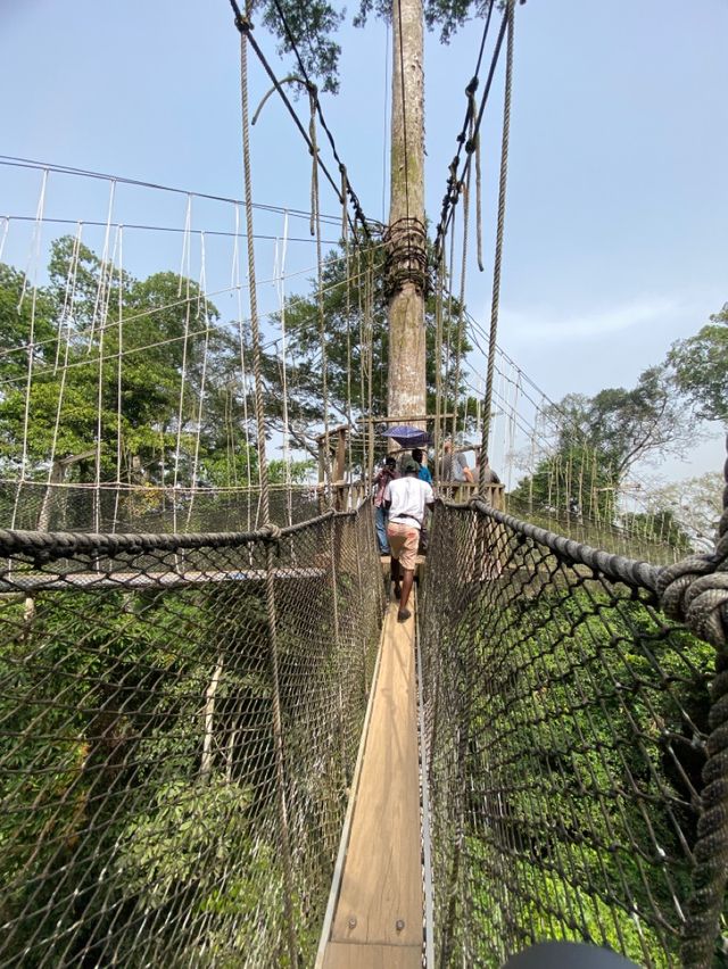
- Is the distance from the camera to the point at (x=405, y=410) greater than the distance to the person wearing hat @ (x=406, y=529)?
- Yes.
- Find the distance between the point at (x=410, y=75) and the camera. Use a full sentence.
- The image puts the point at (x=410, y=75) at a depth of 5.51 m.
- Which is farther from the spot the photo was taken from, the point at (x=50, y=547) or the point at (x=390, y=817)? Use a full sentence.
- Out of the point at (x=50, y=547) and the point at (x=390, y=817), the one further from the camera is the point at (x=390, y=817).
